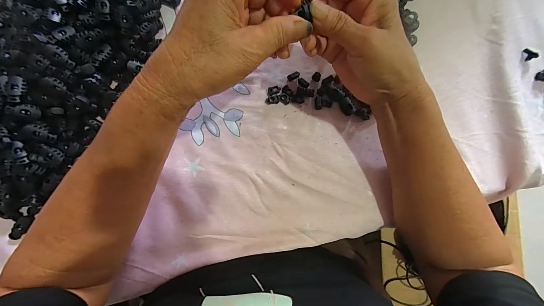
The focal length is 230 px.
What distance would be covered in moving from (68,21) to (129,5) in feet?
0.25

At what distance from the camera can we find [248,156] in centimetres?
28.9

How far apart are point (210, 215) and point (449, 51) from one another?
380 millimetres

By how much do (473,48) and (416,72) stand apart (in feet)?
0.61

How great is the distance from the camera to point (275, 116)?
29.3 centimetres

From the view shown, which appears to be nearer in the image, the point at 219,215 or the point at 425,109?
the point at 425,109

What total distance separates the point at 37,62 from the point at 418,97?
0.39m

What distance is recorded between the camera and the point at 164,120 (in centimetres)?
17.5

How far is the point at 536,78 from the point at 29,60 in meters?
0.61

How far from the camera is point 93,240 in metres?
0.19

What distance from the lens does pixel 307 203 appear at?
0.942ft

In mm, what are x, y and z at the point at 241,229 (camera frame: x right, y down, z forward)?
(-37, 93, 281)

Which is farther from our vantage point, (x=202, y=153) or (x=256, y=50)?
(x=202, y=153)

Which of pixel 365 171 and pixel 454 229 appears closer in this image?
pixel 454 229

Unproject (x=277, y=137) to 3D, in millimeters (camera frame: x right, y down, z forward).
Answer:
(7, -20, 292)

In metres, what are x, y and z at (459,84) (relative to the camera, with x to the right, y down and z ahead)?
(0.249, -0.091, 0.307)

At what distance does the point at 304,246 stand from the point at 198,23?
252 mm

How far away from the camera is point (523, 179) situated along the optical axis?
11.28 inches

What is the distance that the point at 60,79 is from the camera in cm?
25.0

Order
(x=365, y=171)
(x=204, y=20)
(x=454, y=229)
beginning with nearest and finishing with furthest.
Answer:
1. (x=204, y=20)
2. (x=454, y=229)
3. (x=365, y=171)

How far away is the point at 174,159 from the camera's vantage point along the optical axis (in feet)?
0.93

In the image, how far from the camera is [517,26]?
1.003ft

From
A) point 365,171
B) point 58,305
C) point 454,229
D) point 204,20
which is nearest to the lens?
point 204,20
